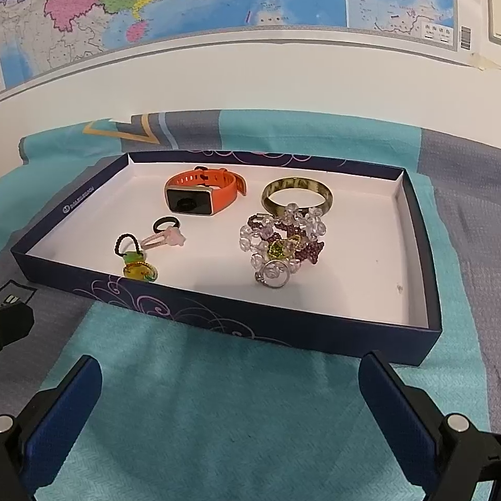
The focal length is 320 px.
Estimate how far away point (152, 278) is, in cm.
21.2
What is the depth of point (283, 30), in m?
0.29
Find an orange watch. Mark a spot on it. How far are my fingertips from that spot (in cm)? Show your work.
Where the fingertips would meet: at (230, 356), depth ≈ 12.9 cm
Orange watch: at (202, 190), depth ≈ 25.6 cm
Forward = object depth - fingertip depth = 25.6 - 12.9 = 12.7 cm
Right of the fingertips ≈ -2.3 cm
Down from the fingertips ≈ -10.2 cm
Straight-line distance = √(forward² + right² + down²) = √(12.7² + (-2.3)² + (-10.2)²) = 16.5 cm
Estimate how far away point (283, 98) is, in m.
0.36
